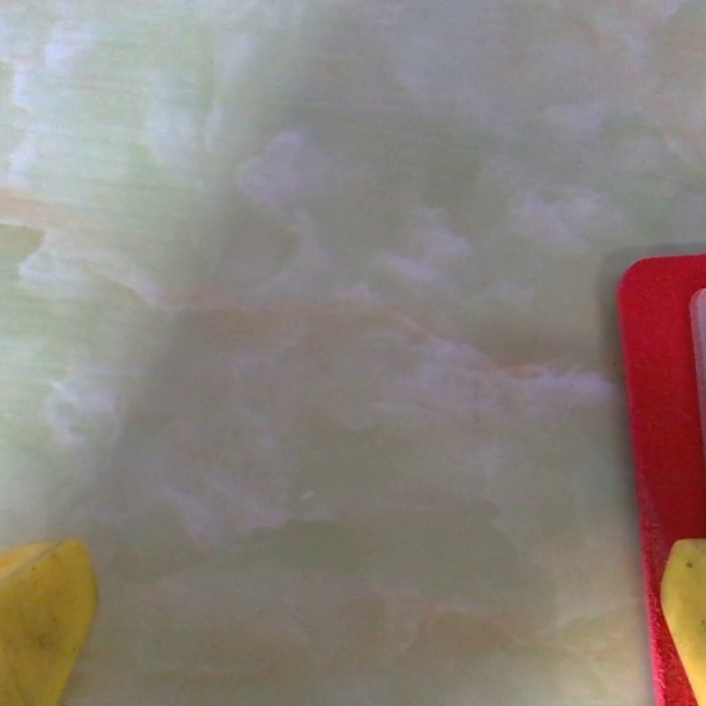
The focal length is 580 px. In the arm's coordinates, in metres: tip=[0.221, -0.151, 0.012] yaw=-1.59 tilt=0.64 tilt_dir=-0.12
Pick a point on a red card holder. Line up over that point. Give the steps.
Red card holder: at (658, 287)
Spot straight below the gripper: (375, 531)
Error right in the image ≈ 0.047 m
Error up in the image ≈ 0.041 m
Image right, in the arm's axes = (cos(yaw), sin(yaw)) = (cos(-1.59), sin(-1.59)) = (-0.019, -1.000)
Image up, in the arm's axes = (-sin(yaw), cos(yaw)) = (1.000, -0.019)
Move = error right * image right + error up * image up = 0.047 * (-0.019, -1.000) + 0.041 * (1.000, -0.019) = (0.040, -0.048) m
New position = tip + move = (0.221, -0.151) + (0.040, -0.048) = (0.261, -0.199) m
Length of the move = sqrt(0.040^2 + (-0.048)^2) = 0.062 m
Lined up already (within 0.02 m)? 0.062 >= 0.02, so no
